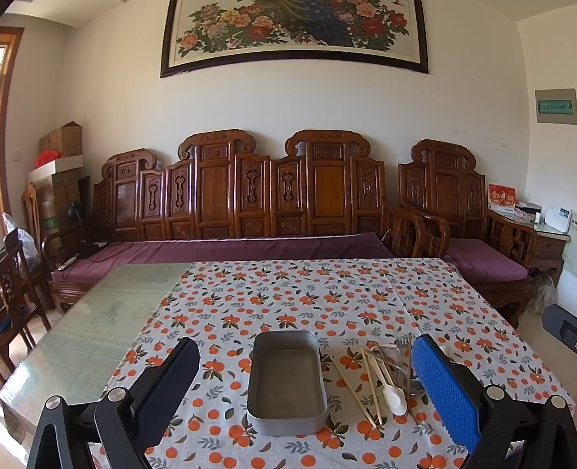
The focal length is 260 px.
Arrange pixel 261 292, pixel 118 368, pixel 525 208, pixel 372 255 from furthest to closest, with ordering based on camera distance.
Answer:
pixel 525 208
pixel 372 255
pixel 261 292
pixel 118 368

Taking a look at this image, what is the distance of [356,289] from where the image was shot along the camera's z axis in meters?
0.756

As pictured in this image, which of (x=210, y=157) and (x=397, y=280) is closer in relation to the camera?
(x=397, y=280)

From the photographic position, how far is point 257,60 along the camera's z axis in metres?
1.444

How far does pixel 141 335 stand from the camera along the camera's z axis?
0.555 metres

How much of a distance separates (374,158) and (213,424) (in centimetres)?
163.6

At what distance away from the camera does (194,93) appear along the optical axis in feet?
4.979

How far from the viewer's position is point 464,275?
3.336ft

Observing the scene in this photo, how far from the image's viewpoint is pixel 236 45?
139.5cm

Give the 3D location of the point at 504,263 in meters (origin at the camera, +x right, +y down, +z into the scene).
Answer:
(1.180, 0.120, 1.081)

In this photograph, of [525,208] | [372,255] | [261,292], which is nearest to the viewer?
[261,292]

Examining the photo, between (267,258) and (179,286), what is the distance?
54.3cm

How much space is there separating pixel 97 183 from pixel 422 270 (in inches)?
87.21

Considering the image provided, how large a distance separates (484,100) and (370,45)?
960 millimetres

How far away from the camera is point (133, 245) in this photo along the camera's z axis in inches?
61.50

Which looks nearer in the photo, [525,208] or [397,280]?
[397,280]

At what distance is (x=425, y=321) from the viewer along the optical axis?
577 millimetres

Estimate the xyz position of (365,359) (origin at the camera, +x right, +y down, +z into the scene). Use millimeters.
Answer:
(155, 252, 474)

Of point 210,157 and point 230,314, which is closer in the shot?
point 230,314

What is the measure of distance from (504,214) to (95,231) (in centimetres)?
304.8

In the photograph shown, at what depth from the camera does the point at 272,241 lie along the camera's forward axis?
59.35 inches

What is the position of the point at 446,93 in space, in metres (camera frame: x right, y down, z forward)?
(1.082, -1.039, 1.419)

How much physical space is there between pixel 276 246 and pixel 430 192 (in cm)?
105.9
